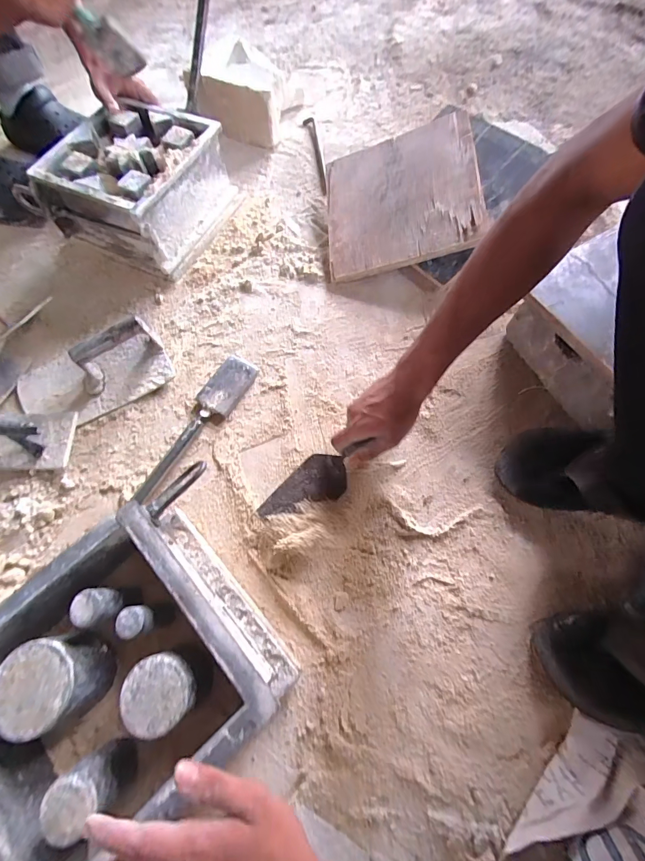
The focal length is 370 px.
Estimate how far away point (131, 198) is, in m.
0.583
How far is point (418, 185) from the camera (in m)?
0.622
